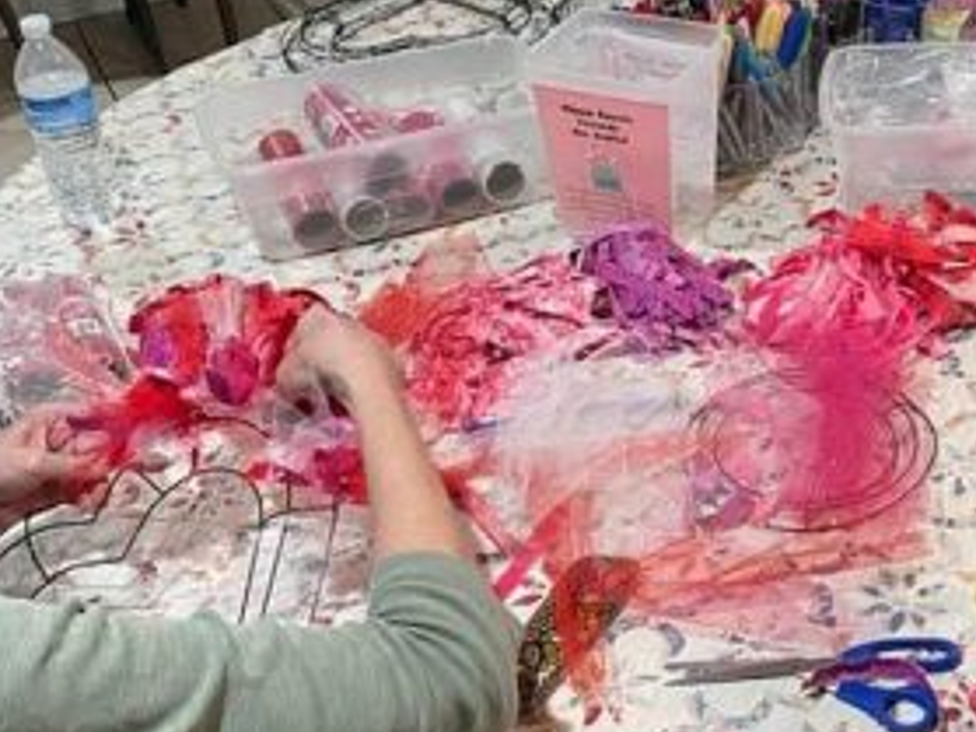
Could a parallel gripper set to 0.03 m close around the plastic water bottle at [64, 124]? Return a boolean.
False

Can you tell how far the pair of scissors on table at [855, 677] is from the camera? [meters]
1.70 m.

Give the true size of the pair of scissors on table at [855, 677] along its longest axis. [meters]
0.21 m.

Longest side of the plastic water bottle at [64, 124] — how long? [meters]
0.21 m.

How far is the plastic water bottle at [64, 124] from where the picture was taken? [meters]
2.19 m.

